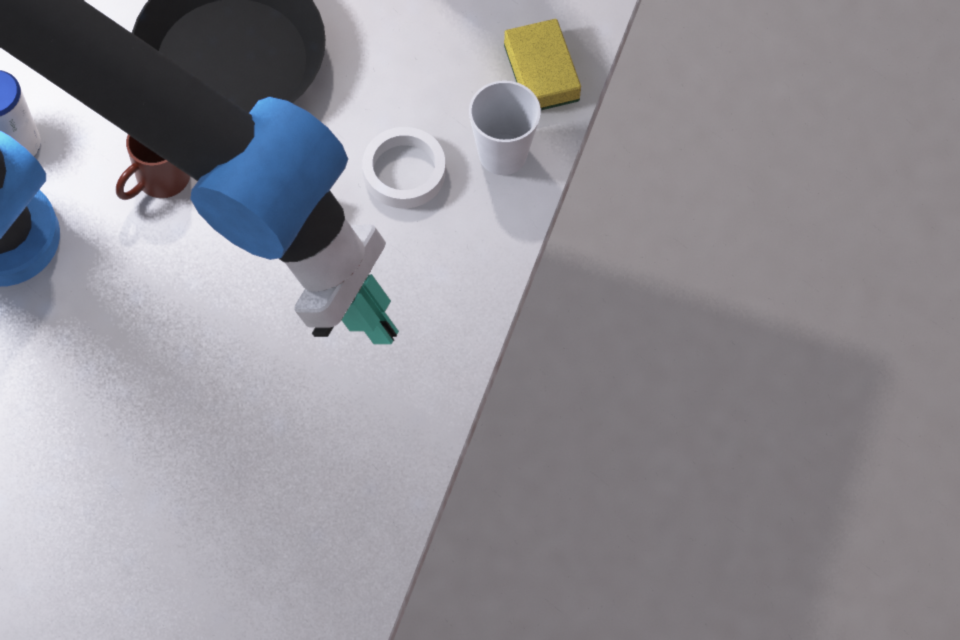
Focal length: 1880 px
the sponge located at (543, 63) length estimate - 0.1m
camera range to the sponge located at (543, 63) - 2.3m
